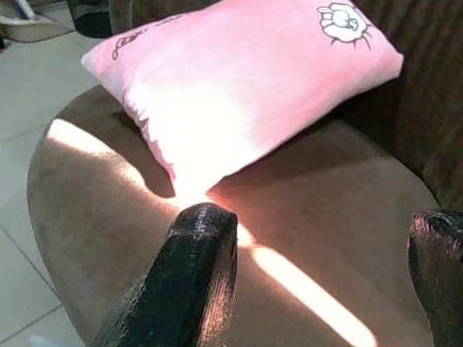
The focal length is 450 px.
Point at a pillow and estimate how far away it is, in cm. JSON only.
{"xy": [218, 82], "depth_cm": 55.7}
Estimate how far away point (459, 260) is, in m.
0.078
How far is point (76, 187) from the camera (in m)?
0.584
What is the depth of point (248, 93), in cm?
56.3
